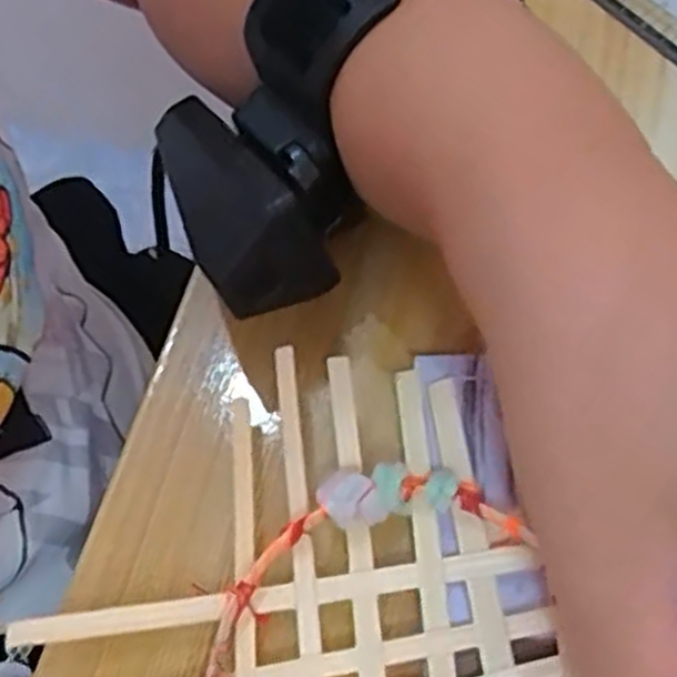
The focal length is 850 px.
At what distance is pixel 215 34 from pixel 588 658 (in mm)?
185

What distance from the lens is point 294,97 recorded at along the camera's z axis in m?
0.213

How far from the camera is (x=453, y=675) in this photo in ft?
0.649

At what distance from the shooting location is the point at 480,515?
207mm

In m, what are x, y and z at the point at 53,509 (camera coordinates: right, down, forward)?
(-0.083, 0.050, 0.264)

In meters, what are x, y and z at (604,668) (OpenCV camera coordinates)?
(0.049, 0.059, 0.157)

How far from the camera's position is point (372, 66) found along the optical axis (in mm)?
186

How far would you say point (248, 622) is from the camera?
209mm

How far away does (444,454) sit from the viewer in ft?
0.711

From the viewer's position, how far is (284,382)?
0.743 ft

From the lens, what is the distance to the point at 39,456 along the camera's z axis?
0.885 feet

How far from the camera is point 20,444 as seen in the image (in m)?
0.271

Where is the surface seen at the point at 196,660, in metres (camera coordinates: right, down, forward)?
(-0.033, 0.075, 0.210)
